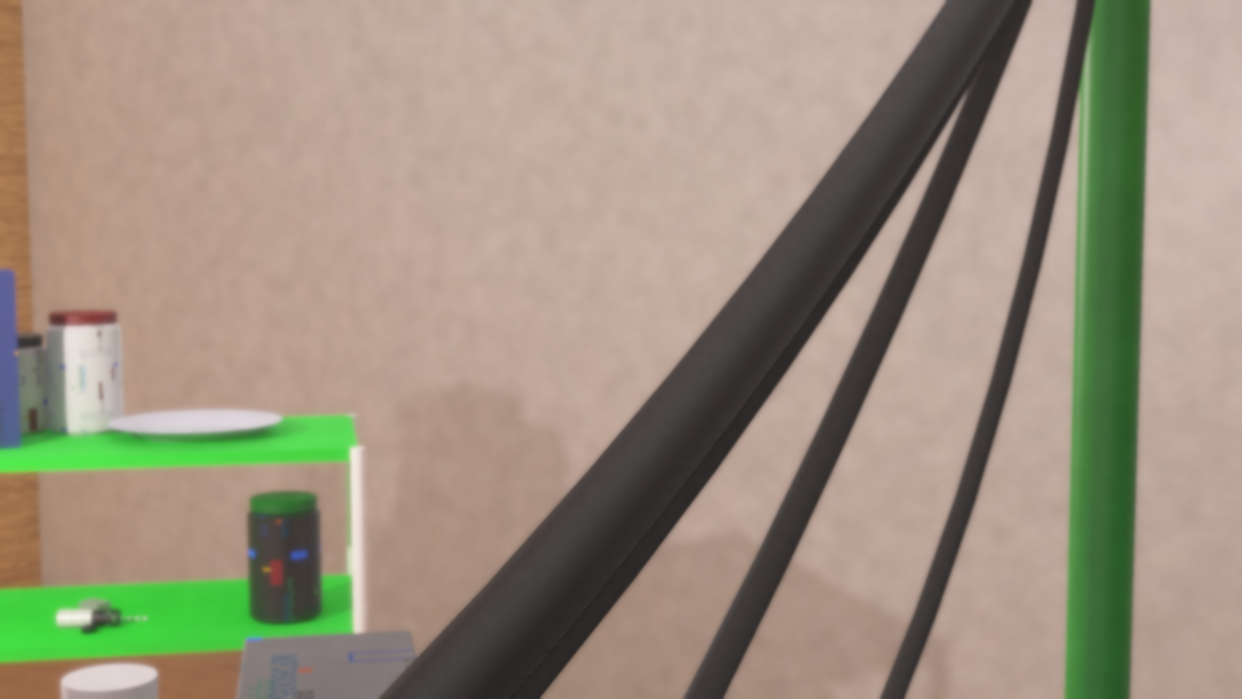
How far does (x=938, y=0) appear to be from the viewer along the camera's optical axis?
10.071 ft

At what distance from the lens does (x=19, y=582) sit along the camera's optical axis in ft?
15.421

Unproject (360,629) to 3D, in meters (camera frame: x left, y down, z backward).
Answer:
(0.303, 0.326, -1.875)

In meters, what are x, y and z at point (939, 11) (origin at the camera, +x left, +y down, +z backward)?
(-0.064, -0.068, -0.323)

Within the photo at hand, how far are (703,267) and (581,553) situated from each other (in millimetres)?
3206

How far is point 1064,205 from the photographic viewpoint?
2.964 m

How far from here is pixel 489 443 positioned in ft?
12.371

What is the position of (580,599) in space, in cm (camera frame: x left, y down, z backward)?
(0.5, 3.3, -21.0)

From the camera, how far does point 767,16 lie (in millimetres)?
3276

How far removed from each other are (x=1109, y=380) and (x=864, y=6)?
9.341 feet

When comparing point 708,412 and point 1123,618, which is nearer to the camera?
point 708,412

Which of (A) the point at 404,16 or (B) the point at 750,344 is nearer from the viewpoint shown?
(B) the point at 750,344

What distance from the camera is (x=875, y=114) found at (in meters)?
0.295

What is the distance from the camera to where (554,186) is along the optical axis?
3607 mm

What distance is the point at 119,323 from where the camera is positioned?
447.9 cm

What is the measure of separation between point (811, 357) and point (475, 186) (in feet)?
3.092

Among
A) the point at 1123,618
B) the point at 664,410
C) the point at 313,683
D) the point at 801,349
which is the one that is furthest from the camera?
the point at 313,683

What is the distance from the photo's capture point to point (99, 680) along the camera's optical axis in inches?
20.54

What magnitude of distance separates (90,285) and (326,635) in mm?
4214

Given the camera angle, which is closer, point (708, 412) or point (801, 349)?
point (708, 412)

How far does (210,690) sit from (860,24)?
2.155m

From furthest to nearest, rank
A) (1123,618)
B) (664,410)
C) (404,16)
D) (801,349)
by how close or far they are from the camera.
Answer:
(404,16), (1123,618), (801,349), (664,410)
